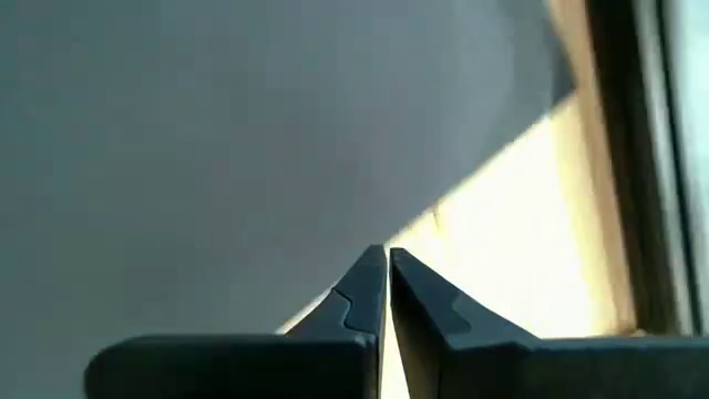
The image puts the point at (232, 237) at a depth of 128 mm.
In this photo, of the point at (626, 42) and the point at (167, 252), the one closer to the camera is the point at (167, 252).
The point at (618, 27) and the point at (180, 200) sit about 183 mm from each other.
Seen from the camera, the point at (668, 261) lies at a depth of 164 mm.
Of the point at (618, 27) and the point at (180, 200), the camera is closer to the point at (180, 200).
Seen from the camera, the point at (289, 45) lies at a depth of 121 mm.
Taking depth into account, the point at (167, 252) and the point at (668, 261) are 214 mm apart.
